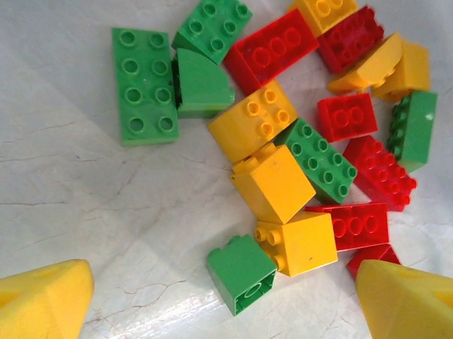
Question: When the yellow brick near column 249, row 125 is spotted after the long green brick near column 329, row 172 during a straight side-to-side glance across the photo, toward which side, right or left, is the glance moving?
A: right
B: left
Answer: B

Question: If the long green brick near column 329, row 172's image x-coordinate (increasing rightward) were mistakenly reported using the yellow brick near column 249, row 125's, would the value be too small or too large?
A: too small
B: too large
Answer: A

